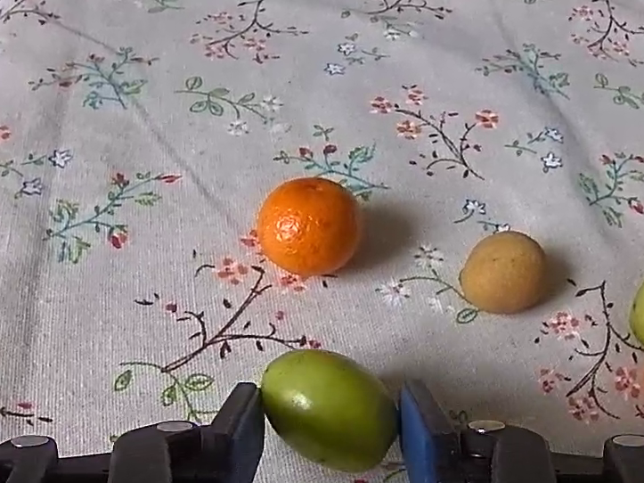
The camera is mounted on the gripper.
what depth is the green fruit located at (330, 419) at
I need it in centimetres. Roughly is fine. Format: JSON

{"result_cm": 14}

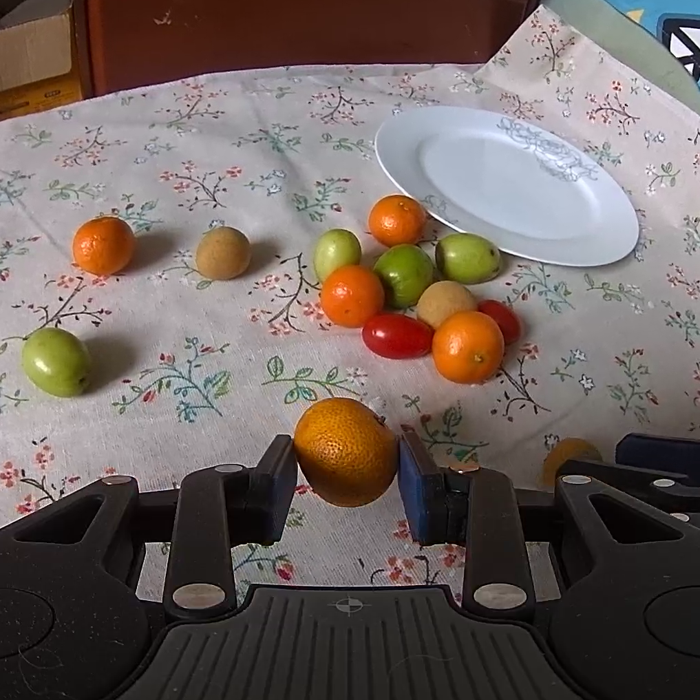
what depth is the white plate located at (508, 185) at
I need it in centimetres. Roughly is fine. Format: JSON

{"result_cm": 36}

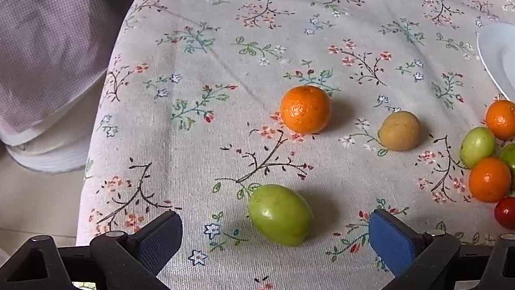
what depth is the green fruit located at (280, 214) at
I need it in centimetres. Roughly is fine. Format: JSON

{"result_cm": 16}

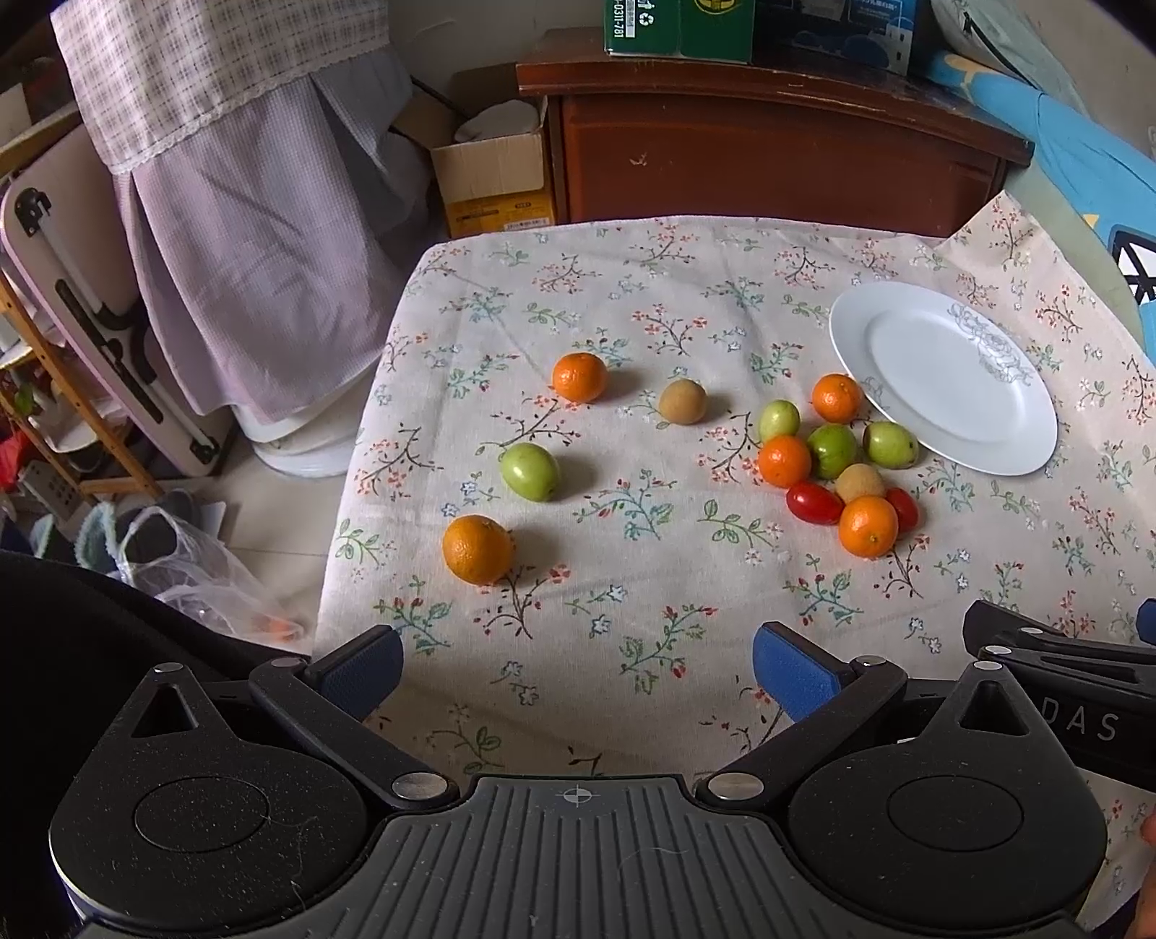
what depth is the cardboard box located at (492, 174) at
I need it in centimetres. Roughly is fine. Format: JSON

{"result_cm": 52}

